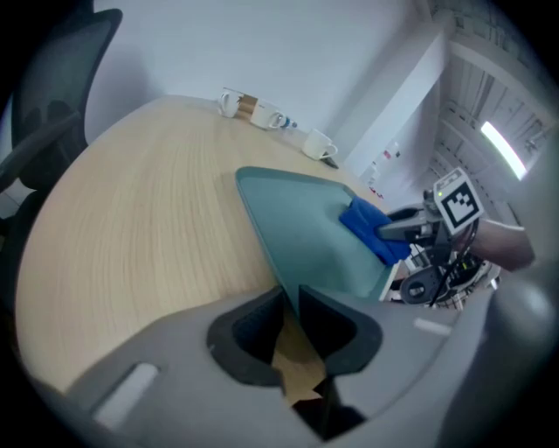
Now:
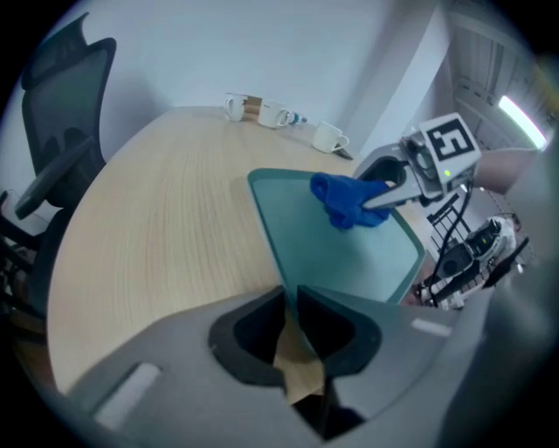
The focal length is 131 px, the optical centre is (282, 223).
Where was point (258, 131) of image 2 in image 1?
[250, 130]
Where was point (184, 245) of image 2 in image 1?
[173, 239]
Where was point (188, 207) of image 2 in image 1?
[177, 199]
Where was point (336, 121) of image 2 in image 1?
[324, 129]
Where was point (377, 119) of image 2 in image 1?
[364, 132]
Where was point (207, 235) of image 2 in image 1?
[198, 230]
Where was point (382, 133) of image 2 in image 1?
[366, 145]
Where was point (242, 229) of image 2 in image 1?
[234, 226]
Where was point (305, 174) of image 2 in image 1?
[295, 176]
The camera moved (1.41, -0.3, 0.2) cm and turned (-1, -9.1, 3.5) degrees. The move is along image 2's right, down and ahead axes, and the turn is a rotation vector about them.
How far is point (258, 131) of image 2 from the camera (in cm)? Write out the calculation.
Same point in image 1: (250, 130)
Lens distortion: too large to triangulate
Estimated depth ≈ 35.6 cm
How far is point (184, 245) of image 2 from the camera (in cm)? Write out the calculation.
Same point in image 1: (173, 239)
Lens distortion: too large to triangulate
Estimated depth ≈ 10.2 cm
